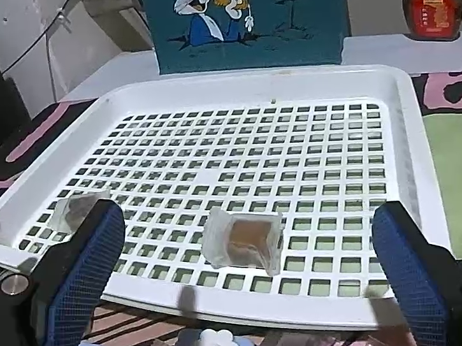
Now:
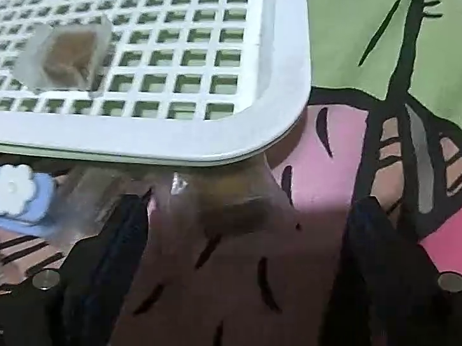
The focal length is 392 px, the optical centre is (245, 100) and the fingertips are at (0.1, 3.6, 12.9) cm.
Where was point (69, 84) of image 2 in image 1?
[248, 262]
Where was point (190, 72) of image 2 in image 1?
[351, 255]
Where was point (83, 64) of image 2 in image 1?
[261, 247]
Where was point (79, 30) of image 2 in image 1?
[254, 217]
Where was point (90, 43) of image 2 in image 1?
[266, 230]
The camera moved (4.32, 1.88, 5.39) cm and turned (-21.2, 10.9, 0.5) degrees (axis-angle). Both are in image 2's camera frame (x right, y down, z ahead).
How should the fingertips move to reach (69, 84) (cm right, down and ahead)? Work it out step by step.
Same point in image 1: (248, 262)
Lens distortion: too large to triangulate
Estimated depth ~ 17.0 cm
Right of the camera ~ -8.2 cm
Down from the camera ~ -0.7 cm
From the fingertips = (right, down, depth) - fingertips = (-8.2, -0.7, 17.0) - (0.1, 3.6, 12.9) = (-8.3, -4.3, 4.1) cm
Would closing now pinch that exact spot? no
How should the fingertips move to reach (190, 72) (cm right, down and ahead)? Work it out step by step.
Same point in image 1: (351, 255)
Lens distortion: too large to triangulate
Estimated depth ~ 17.5 cm
Right of the camera = (x - centre x) * depth / focal length = (190 - 245) * 17.5 / 392 = -2.5 cm
Down from the camera = (y - centre y) * depth / focal length = (72 - 100) * 17.5 / 392 = -1.2 cm
From the fingertips = (right, down, depth) - fingertips = (-2.5, -1.2, 17.5) - (0.1, 3.6, 12.9) = (-2.6, -4.8, 4.6) cm
Would closing now pinch that exact spot? no
